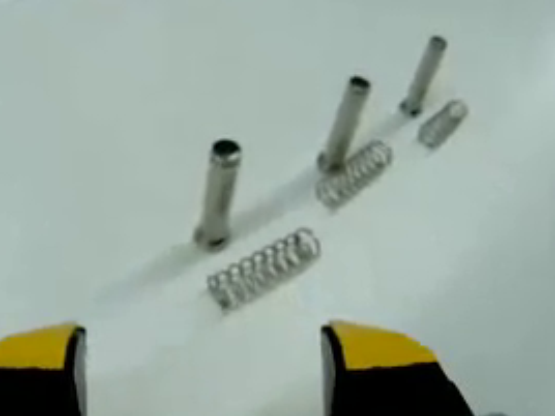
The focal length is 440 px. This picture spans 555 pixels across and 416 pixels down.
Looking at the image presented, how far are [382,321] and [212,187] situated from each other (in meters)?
0.097

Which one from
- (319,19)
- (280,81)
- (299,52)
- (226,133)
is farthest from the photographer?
(319,19)

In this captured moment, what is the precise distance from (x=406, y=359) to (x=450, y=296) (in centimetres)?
12.3

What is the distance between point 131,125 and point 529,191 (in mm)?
261

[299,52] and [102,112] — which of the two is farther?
[299,52]

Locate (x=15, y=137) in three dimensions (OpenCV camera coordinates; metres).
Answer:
(-0.145, -0.035, 0.211)

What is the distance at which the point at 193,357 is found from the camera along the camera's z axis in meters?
0.166

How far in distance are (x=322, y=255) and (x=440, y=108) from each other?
0.167 meters

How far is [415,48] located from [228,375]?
12.27 inches

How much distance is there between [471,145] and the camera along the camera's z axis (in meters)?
0.284

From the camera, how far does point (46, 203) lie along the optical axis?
0.192 meters

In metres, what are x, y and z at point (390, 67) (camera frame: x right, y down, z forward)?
(0.092, -0.106, 0.327)

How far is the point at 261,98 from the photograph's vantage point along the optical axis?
0.896ft

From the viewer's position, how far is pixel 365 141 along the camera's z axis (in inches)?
10.47

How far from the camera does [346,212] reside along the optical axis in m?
0.227

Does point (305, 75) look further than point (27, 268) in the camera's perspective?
Yes

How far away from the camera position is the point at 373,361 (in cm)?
9.6

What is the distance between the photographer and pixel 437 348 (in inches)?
7.36

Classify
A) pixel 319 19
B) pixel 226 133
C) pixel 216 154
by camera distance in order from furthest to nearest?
pixel 319 19
pixel 226 133
pixel 216 154

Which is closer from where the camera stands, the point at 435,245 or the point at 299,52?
the point at 435,245

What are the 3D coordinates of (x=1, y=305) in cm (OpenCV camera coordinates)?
(-11.2, 4.6, 15.5)

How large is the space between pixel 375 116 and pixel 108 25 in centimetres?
21.0

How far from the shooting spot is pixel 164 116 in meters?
0.246
